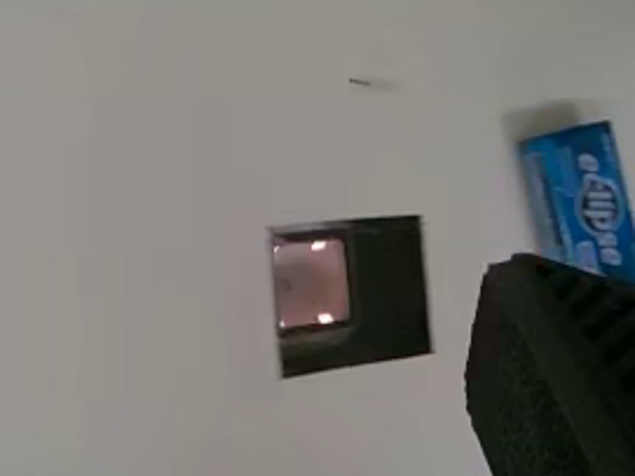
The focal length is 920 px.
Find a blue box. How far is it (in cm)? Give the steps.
Position in the image: (570, 165)
Opposite edges: (535, 224), (629, 202)
Size in pixels = sqrt((629 - 535)^2 + (224 - 202)^2) = 97 px
Actual size ≈ 4.2 cm
Depth = focal length * actual size / size in pixels = 920 * 4.2 / 97 = 39.8 cm
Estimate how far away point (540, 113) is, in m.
0.41
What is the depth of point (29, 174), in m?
0.34
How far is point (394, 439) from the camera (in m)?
0.39
